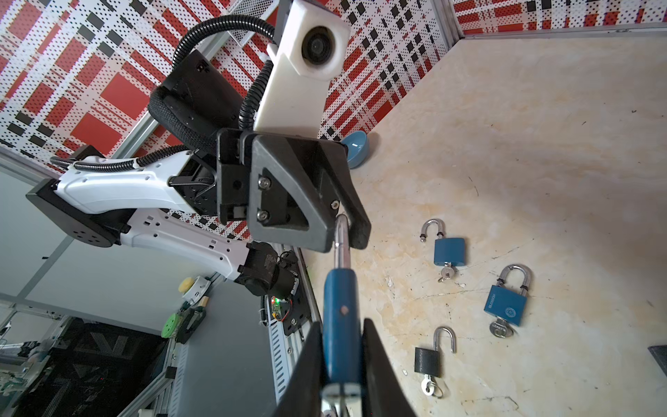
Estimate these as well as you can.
Depth reading at the steel shackle seen at <340, 238> in mm? About 105 mm.
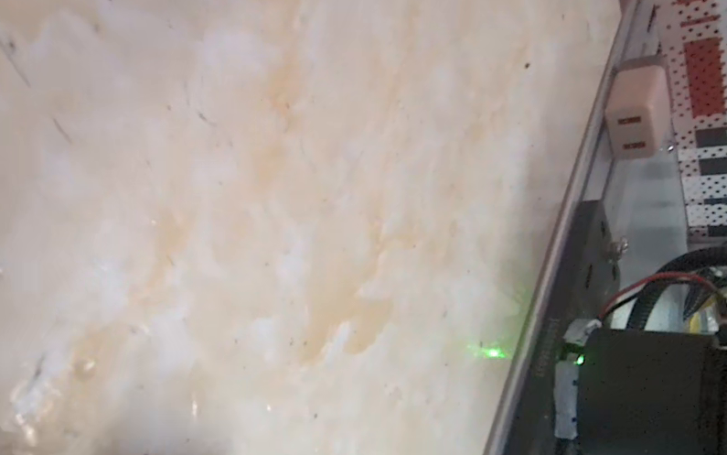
Depth reading at pixel <83, 20> in mm? About 117 mm.
